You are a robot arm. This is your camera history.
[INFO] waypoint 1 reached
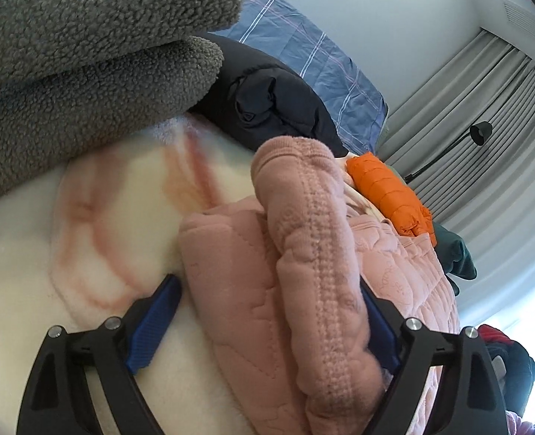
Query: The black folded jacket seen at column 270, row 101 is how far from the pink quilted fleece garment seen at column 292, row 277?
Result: 16.5cm
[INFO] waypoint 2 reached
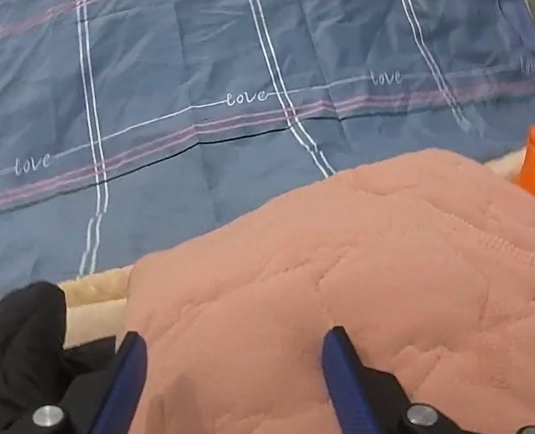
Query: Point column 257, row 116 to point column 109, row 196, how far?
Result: 25.5cm
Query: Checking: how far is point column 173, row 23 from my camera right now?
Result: 63.0cm
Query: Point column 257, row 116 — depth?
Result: 61.4cm
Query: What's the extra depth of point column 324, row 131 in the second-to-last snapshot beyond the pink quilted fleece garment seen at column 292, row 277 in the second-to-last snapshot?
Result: 19.5cm
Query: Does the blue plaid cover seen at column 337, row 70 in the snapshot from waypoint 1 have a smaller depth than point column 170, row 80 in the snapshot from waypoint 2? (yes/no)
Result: no
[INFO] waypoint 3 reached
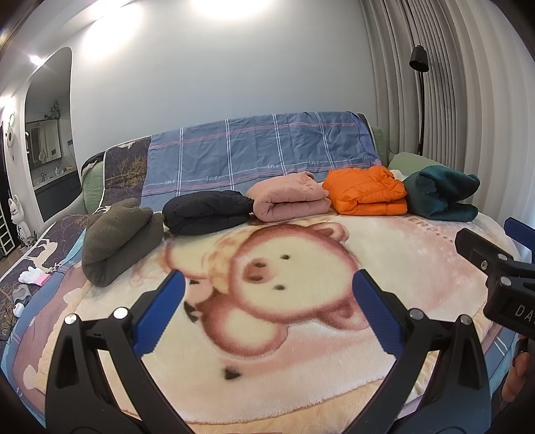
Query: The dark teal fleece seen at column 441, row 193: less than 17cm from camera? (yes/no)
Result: no
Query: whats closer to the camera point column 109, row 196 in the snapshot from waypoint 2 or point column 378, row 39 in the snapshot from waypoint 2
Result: point column 109, row 196 in the snapshot from waypoint 2
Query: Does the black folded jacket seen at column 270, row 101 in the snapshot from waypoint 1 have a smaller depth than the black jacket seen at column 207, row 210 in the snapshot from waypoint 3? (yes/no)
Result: yes
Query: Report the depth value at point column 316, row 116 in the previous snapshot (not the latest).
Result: 62.4cm
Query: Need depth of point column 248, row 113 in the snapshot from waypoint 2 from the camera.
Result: 61.5cm
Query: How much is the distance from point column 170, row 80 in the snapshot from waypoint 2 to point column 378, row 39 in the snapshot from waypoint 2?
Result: 38.4cm
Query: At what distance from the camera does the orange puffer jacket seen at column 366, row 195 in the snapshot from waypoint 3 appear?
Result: 52.6cm
